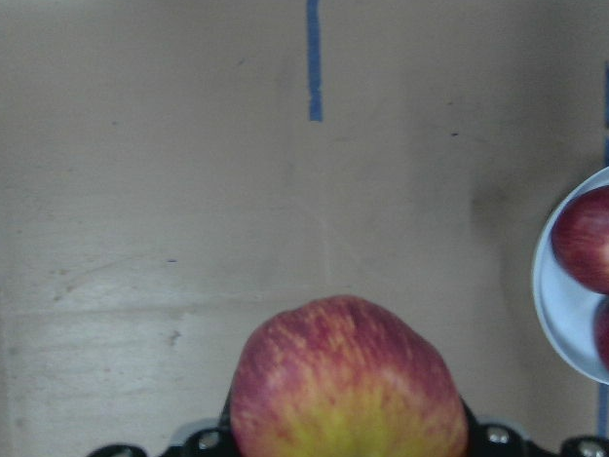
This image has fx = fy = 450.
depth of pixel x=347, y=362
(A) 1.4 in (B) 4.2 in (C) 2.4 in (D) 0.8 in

(B) 4.2 in

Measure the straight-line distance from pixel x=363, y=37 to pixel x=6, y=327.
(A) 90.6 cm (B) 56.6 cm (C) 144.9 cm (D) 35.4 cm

(D) 35.4 cm

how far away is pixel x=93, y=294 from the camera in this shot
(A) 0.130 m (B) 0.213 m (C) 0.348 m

(C) 0.348 m

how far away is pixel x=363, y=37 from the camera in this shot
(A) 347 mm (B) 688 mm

(A) 347 mm

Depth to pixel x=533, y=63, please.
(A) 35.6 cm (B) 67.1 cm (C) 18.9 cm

(A) 35.6 cm

